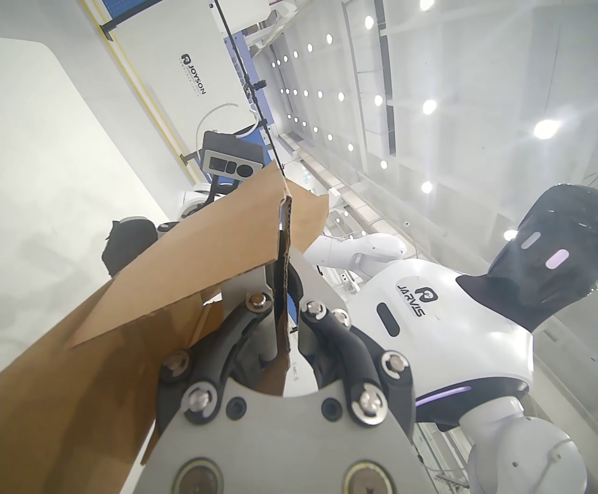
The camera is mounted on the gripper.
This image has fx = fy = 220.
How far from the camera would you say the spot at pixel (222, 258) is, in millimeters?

77 millimeters

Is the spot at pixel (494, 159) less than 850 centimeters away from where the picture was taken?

yes

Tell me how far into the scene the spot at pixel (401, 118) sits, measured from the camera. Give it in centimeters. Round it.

478 centimeters

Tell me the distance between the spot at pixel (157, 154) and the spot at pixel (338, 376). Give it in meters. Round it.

2.85 meters

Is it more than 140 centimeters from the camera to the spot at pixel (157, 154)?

yes

